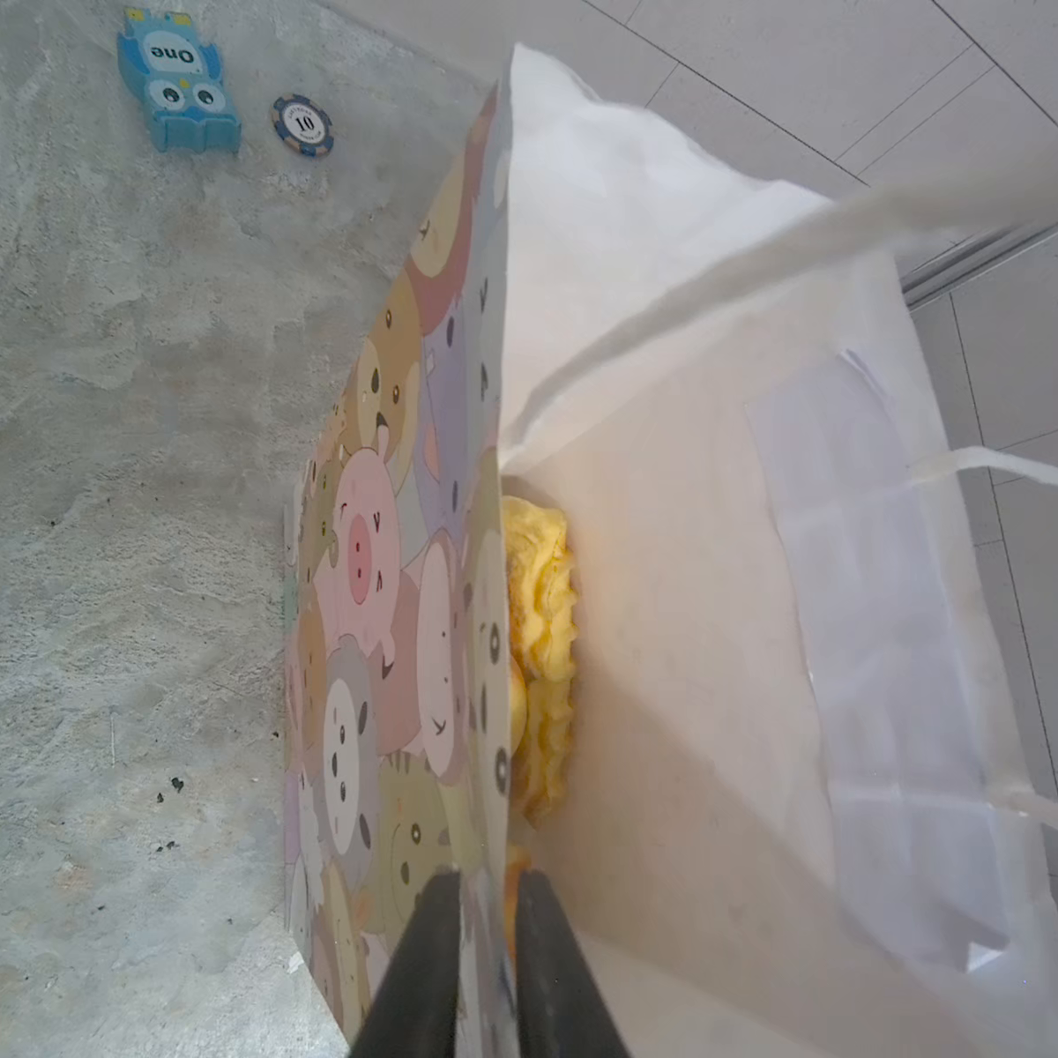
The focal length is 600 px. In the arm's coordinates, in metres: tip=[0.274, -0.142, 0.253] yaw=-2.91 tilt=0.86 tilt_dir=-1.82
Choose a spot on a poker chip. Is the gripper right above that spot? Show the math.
Poker chip: pixel (301, 122)
Going straight down, the gripper lands at: (392, 848)
Gap right in the image: about -0.016 m
Gap up in the image: about 0.376 m
Image right, in the arm's axes = (cos(yaw), sin(yaw)) = (cos(-2.91), sin(-2.91)) = (-0.973, -0.230)
Image up, in the arm's axes = (-sin(yaw), cos(yaw)) = (0.230, -0.973)
Move = gap right * image right + gap up * image up = -0.016 * (-0.973, -0.230) + 0.376 * (0.230, -0.973) = (0.102, -0.362) m
Target = tip + move = (0.274, -0.142) + (0.102, -0.362) = (0.376, -0.504) m
Length of the move = sqrt(0.102^2 + (-0.362)^2) = 0.376 m
Lined up (within 0.02 m)? 0.376 >= 0.02, so no
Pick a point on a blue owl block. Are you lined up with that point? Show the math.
Blue owl block: pixel (173, 68)
Going straight down, the gripper lands at: (392, 848)
Gap right in the image: about -0.087 m
Gap up in the image: about 0.366 m
Image right, in the arm's axes = (cos(yaw), sin(yaw)) = (cos(-2.91), sin(-2.91)) = (-0.973, -0.230)
Image up, in the arm's axes = (-sin(yaw), cos(yaw)) = (0.230, -0.973)
Move = gap right * image right + gap up * image up = -0.087 * (-0.973, -0.230) + 0.366 * (0.230, -0.973) = (0.169, -0.336) m
Target = tip + move = (0.274, -0.142) + (0.169, -0.336) = (0.443, -0.478) m
Length of the move = sqrt(0.169^2 + (-0.336)^2) = 0.376 m
Lined up (within 0.02 m)? 0.376 >= 0.02, so no
